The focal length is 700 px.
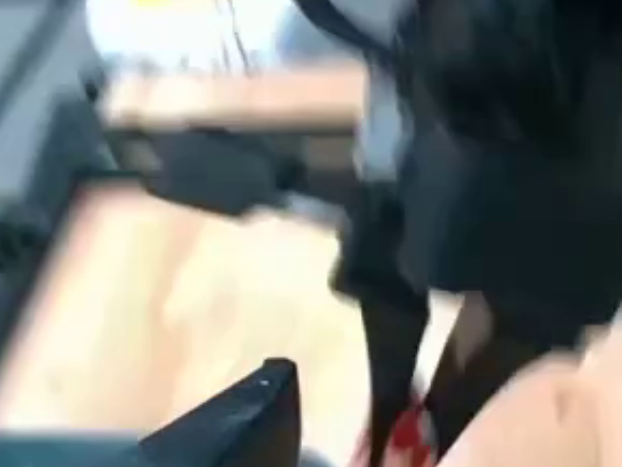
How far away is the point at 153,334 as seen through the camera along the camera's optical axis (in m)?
0.615

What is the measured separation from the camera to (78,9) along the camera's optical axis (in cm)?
276.2

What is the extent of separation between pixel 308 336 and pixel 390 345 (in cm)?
38.1

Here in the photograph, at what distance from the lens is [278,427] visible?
9.0 cm

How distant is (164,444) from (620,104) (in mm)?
133

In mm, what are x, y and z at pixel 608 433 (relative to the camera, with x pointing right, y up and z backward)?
(212, -143, -467)

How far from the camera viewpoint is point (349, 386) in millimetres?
540

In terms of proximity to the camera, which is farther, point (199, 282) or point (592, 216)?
point (199, 282)

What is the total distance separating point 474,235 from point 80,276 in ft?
1.902

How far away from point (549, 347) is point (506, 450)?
0.327 meters

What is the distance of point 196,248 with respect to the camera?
2.194 ft

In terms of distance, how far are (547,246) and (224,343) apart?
0.469m

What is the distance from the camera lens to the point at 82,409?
582 mm

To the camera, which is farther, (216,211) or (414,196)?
(216,211)

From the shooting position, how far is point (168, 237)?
2.246ft

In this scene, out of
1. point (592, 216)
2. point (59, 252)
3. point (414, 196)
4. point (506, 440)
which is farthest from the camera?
point (59, 252)

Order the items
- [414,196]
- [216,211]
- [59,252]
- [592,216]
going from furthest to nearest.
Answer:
1. [59,252]
2. [216,211]
3. [414,196]
4. [592,216]

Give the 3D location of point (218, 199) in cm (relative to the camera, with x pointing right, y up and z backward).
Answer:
(-2.4, 0.9, -19.2)

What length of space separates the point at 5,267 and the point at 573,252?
2.159ft

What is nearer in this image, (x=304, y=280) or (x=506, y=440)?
(x=506, y=440)

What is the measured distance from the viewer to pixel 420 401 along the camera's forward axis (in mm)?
214

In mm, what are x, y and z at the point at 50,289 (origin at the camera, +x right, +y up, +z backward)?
(-232, -52, -673)

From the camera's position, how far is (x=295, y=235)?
0.652m
